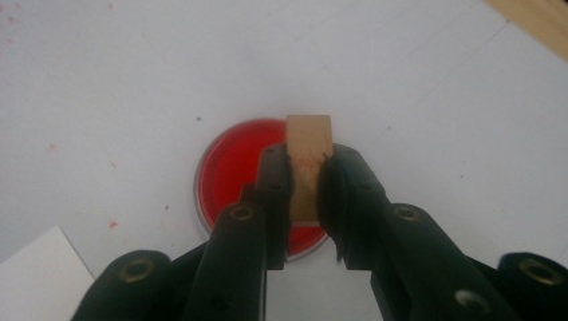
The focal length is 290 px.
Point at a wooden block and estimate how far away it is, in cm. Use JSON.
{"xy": [308, 129], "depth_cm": 10.3}
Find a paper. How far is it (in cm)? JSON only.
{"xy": [46, 278], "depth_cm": 14.2}
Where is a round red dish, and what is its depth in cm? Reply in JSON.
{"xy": [229, 163], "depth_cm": 15.7}
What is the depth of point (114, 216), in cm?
15.5
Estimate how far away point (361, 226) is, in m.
0.08
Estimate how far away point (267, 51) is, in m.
0.20
